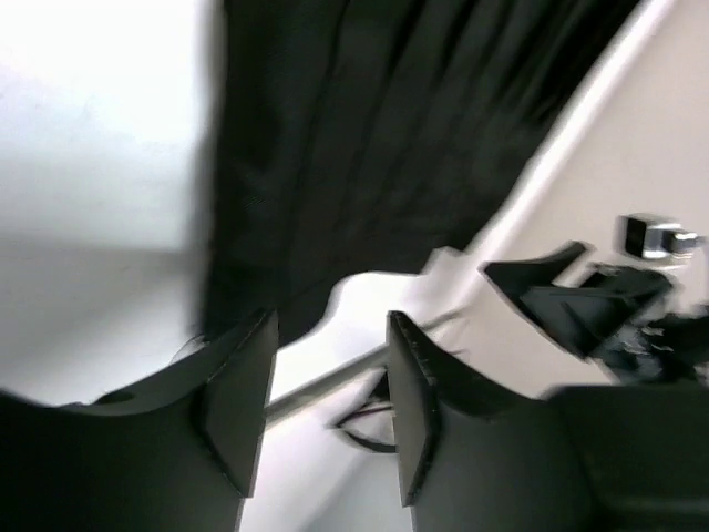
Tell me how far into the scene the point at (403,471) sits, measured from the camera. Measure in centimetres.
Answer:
approx. 10.9 cm
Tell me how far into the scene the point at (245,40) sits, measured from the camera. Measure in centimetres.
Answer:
approx. 12.1 cm
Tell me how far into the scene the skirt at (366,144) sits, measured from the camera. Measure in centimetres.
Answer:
approx. 20.2 cm
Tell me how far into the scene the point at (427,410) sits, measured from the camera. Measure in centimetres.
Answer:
approx. 7.7 cm
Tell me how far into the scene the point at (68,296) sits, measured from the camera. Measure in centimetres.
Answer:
approx. 12.8 cm
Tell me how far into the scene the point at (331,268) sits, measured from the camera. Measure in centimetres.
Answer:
approx. 25.2 cm
